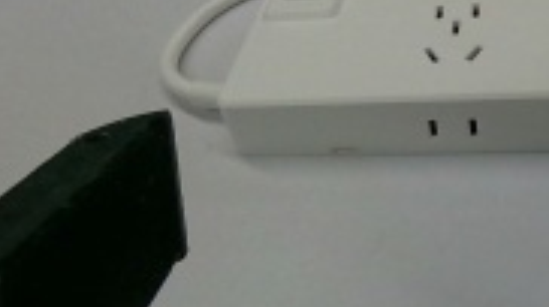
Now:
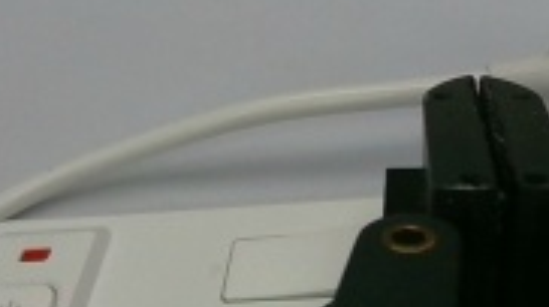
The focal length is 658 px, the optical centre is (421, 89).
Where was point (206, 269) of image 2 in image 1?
out of view
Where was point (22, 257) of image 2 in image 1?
out of view
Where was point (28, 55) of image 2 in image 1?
out of view
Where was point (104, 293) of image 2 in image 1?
out of view
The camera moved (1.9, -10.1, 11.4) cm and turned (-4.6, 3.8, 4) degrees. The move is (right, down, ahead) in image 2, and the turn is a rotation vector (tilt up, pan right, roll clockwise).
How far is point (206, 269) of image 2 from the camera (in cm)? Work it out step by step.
In image 1: out of view, so can't triangulate
Estimated depth ≈ 13.2 cm
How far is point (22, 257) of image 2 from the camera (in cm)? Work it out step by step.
In image 1: out of view, so can't triangulate
Estimated depth ≈ 13.9 cm
